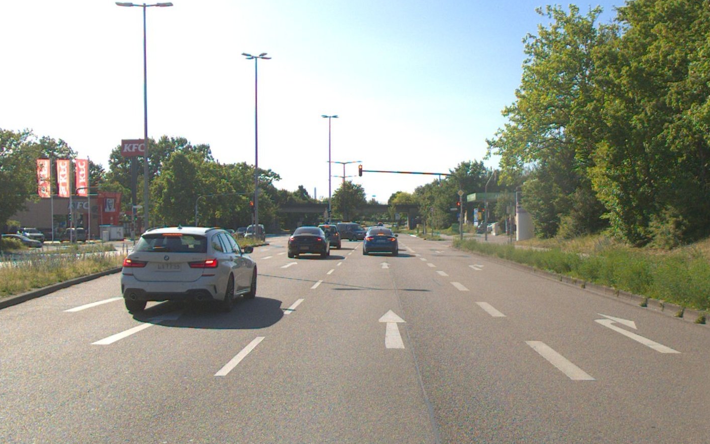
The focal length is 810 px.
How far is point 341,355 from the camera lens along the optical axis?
9640 mm

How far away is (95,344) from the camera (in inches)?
408

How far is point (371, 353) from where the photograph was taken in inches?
389

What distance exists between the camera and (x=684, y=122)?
71.0 feet

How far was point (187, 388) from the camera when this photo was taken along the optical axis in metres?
7.69

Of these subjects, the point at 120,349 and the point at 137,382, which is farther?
the point at 120,349

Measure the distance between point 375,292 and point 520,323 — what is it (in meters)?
6.19

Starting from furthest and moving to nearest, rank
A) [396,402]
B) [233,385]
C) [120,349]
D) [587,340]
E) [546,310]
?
1. [546,310]
2. [587,340]
3. [120,349]
4. [233,385]
5. [396,402]

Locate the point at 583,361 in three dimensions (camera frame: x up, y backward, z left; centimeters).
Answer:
(-155, -942, -268)

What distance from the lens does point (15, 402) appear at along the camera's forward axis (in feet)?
23.3

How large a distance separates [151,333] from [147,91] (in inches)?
971

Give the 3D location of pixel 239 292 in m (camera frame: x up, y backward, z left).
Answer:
(-1.27, -15.51, 2.17)

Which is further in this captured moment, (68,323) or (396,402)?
(68,323)

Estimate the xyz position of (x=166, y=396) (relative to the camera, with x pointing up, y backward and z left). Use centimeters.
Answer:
(-148, -735, 168)

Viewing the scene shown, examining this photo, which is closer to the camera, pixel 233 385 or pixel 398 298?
pixel 233 385

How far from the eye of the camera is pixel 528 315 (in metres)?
14.3

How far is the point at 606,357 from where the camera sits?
968 cm

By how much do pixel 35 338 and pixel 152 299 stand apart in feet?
9.31

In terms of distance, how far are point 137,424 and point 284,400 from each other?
4.41ft

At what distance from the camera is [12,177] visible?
59892 millimetres

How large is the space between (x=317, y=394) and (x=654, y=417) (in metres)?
2.93

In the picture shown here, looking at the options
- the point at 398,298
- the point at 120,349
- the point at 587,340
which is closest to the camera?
the point at 120,349

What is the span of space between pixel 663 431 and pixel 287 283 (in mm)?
16414
